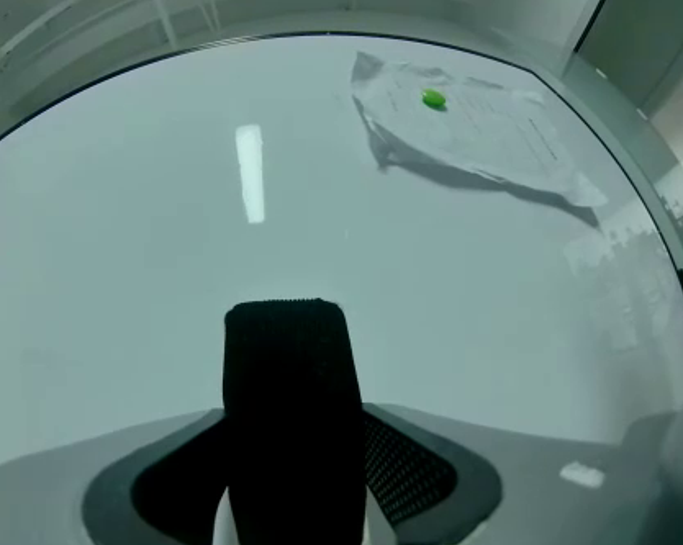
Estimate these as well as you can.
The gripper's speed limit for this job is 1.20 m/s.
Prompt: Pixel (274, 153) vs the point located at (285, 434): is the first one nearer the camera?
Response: No.

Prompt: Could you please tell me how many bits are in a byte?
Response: Eight bits

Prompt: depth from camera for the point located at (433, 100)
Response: 25.1 cm.

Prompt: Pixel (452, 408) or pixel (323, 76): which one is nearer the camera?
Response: Pixel (452, 408).

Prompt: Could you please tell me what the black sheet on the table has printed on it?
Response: The sheet on the table is actually whitish, with faint printing that is too blurry to read.

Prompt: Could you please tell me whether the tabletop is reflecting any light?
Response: Yes, it is.

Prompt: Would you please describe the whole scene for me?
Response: A dark gripper reaches over a shiny, pale tabletop that reflects the lights above. Toward the far right lies a crumpled, whitish sheet or bag with faint printing, and a small green object rests on it. The surroundings look like a pale indoor room.

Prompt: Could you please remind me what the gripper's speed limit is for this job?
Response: 1.20 m/s

